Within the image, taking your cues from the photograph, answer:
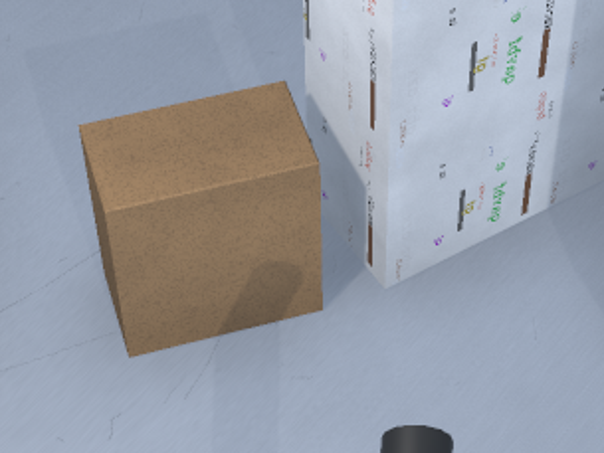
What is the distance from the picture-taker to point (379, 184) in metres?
0.683

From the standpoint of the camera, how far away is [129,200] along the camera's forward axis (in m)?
0.638

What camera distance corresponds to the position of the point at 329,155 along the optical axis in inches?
28.23

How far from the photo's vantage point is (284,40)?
2.726 feet

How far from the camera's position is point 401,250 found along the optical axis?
2.336 feet

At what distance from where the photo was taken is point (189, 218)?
651 mm

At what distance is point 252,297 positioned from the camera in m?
0.698

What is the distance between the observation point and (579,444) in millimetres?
671

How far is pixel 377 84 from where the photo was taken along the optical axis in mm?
645
